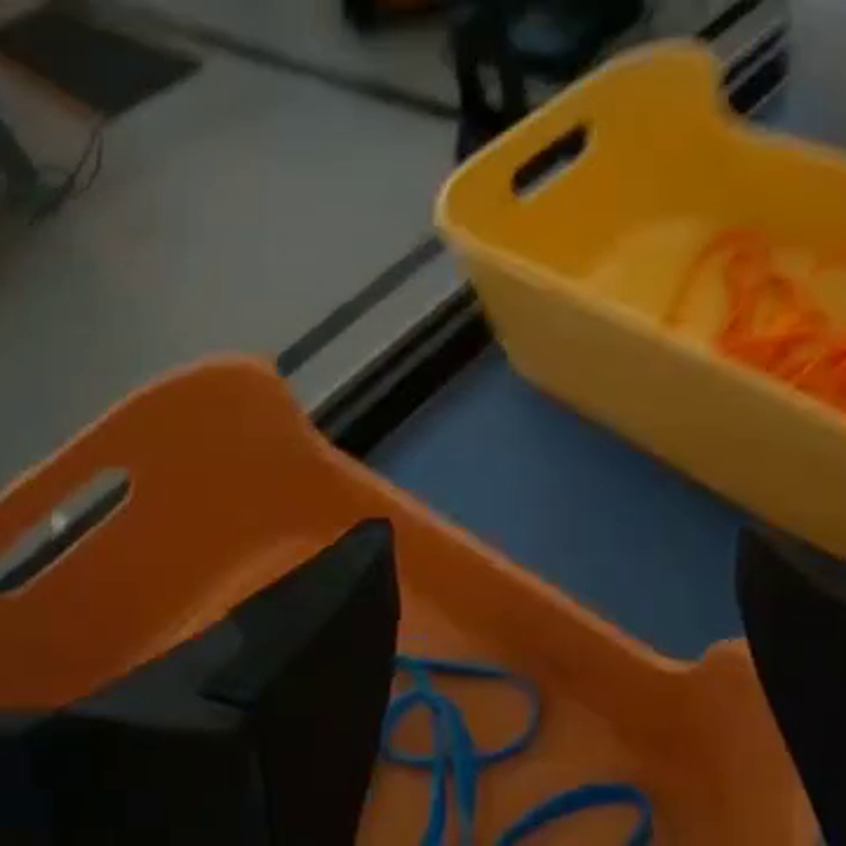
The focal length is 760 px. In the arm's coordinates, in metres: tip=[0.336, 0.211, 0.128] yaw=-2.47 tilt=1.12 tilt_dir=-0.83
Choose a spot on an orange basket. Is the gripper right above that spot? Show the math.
Orange basket: at (106, 565)
Spot straight below the gripper: (619, 829)
Error right in the image ≈ -0.147 m
Error up in the image ≈ 0.069 m
Image right, in the arm's axes = (cos(yaw), sin(yaw)) = (cos(-2.47), sin(-2.47)) = (-0.783, -0.622)
Image up, in the arm's axes = (-sin(yaw), cos(yaw)) = (0.622, -0.783)
Move = error right * image right + error up * image up = -0.147 * (-0.783, -0.622) + 0.069 * (0.622, -0.783) = (0.158, 0.037) m
New position = tip + move = (0.336, 0.211) + (0.158, 0.037) = (0.494, 0.248) m
Distance to move = sqrt(0.158^2 + 0.037^2) = 0.162 m
Lined up (within 0.02 m)? 0.162 >= 0.02, so no
